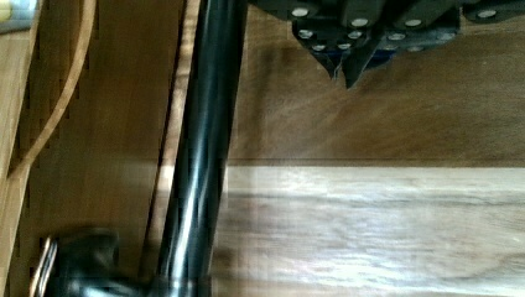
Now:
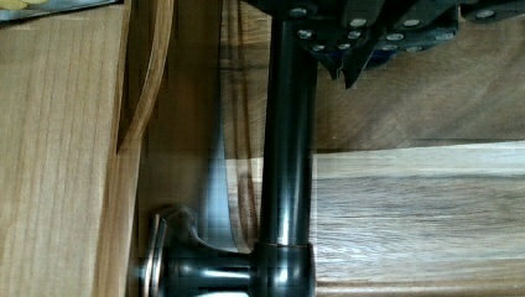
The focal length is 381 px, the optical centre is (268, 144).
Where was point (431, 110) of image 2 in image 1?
[282, 131]
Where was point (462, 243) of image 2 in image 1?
[296, 265]
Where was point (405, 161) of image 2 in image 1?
[252, 180]
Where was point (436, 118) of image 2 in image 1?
[286, 139]
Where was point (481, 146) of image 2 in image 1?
[325, 170]
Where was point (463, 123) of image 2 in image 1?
[311, 145]
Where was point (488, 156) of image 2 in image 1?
[331, 180]
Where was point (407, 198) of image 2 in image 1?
[250, 216]
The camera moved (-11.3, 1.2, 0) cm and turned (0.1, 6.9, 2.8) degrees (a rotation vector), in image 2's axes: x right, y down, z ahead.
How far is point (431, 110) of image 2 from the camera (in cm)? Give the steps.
In image 1: (282, 131)
Lens distortion: small
Corrected for the turn = (282, 131) rotated by (-0.1, -6.9, -2.8) degrees = (235, 132)
Disparity in x = 235 - 431 = -196 px
Pixels from centre = 235 - 268 = -33 px
Depth = (focal length · move right - pixels from centre · move ahead) / disparity = (381 · (-11.3) - (-33) · 0) / (-196) = (-4305.3 - 0) / (-196) = -4305.3 / (-196) = 22.0 cm
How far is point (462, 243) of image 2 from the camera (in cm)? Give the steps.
In image 1: (296, 265)
Lens distortion: small
Corrected for the turn = (296, 265) rotated by (-0.1, -6.9, -2.8) degrees = (256, 265)
Disparity in x = 256 - 462 = -206 px
Pixels from centre = 256 - 268 = -12 px
Depth = (focal length · move right - pixels from centre · move ahead) / disparity = (381 · (-11.3) - (-12) · 0) / (-206) = (-4305.3 - 0) / (-206) = -4305.3 / (-206) = 20.9 cm
